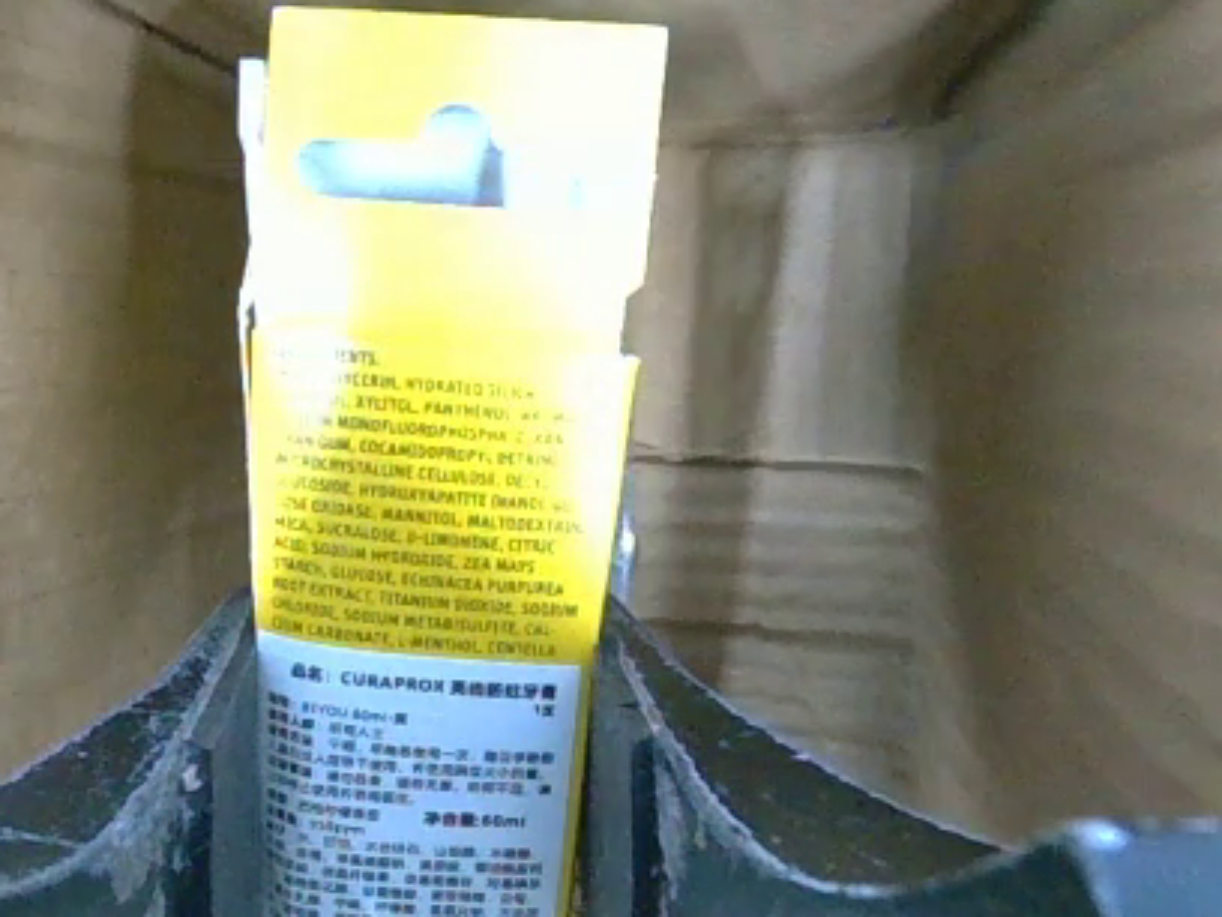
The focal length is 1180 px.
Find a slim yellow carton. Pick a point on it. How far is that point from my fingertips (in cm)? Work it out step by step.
Where the fingertips would meet: at (420, 619), depth ≈ 14.9 cm
Slim yellow carton: at (453, 172), depth ≈ 10.7 cm
Ahead = object depth - fingertip depth = 10.7 - 14.9 = -4.2 cm
Right of the fingertips ≈ 0.4 cm
Down from the fingertips ≈ -4.6 cm
Distance = sqrt(ahead^2 + right^2 + down^2) = sqrt((-4.2)^2 + 0.4^2 + (-4.6)^2) = 6.2 cm
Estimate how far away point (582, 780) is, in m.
0.118
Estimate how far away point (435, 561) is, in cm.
11.4
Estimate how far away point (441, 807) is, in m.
0.119
